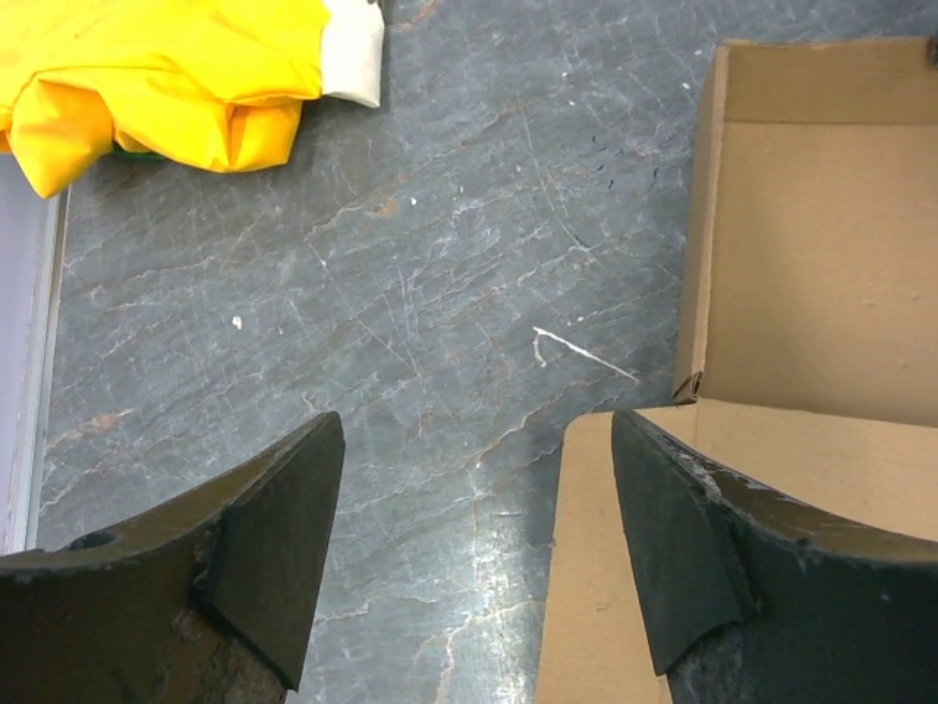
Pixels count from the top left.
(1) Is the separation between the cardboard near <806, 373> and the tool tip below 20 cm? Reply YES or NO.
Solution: NO
